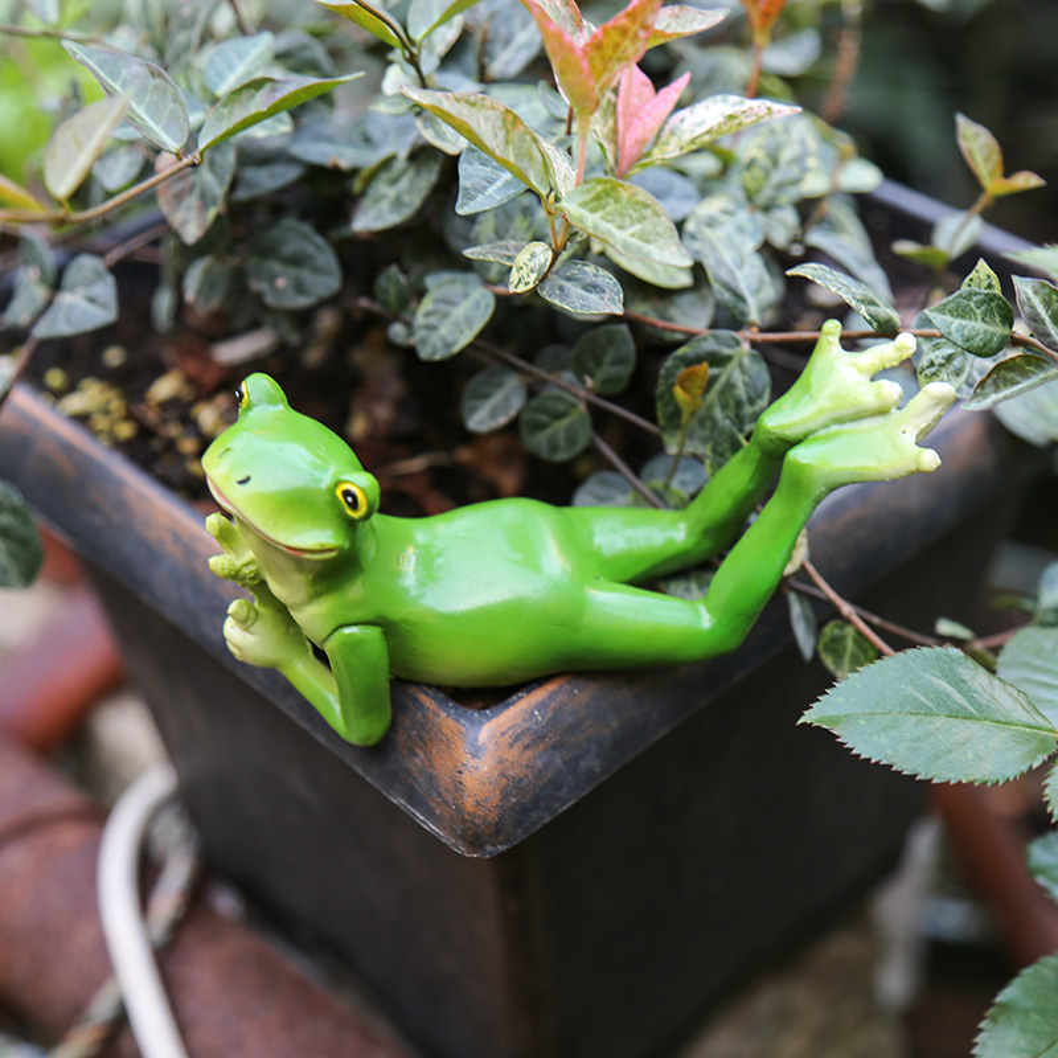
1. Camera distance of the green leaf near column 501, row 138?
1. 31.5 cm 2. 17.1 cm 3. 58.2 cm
1.
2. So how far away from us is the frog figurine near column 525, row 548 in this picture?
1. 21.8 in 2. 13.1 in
2.
